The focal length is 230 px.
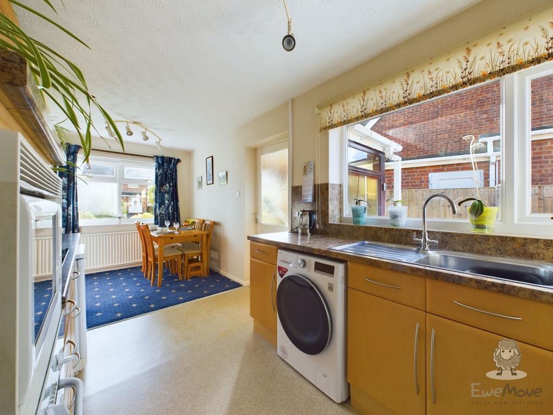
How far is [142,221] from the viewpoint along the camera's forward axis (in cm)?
456

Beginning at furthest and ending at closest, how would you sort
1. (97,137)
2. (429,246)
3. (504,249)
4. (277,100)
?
(97,137) → (277,100) → (429,246) → (504,249)

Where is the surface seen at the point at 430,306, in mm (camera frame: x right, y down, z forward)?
(718, 461, 1077)

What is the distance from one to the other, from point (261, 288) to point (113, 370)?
3.99 ft

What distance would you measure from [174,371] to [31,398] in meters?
1.54

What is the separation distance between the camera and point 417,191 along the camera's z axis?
5.82 feet

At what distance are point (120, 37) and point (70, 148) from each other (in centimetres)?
299

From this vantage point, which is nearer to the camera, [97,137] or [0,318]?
[0,318]

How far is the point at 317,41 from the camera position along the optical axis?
1669 millimetres

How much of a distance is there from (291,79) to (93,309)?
3.25m

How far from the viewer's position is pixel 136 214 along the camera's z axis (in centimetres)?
453

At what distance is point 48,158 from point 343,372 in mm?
2165

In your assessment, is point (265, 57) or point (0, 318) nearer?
point (0, 318)

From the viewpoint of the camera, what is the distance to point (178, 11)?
4.70 feet

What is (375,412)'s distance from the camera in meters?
1.32

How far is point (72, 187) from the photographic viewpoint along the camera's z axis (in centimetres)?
371

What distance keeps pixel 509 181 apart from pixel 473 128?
414 millimetres

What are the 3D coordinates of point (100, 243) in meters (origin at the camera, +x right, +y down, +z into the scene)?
(-3.01, 0.62, 3.97)

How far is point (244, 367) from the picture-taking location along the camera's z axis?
1729 millimetres

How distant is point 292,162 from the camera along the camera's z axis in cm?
254

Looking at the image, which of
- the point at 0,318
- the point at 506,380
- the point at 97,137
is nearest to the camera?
the point at 0,318

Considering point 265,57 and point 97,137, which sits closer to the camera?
point 265,57

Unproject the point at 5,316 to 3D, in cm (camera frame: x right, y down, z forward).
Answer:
(-45, 18, 38)
